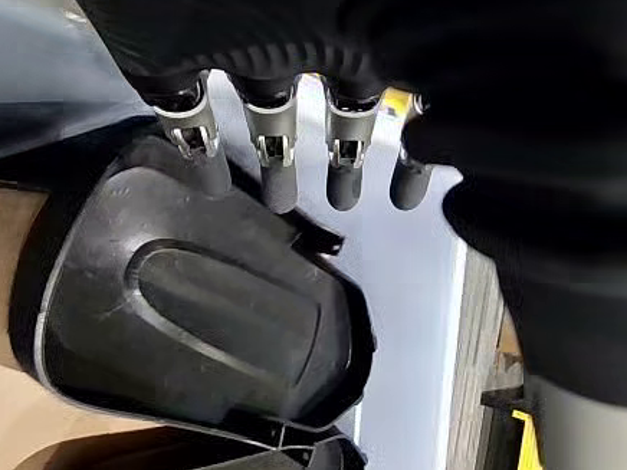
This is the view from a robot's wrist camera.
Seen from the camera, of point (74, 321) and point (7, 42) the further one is point (74, 321).
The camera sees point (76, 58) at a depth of 15 cm.
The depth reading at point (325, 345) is 35 cm.
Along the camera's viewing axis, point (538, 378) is 7 cm out.
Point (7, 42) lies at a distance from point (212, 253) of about 14 cm.
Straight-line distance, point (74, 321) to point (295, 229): 14 cm.
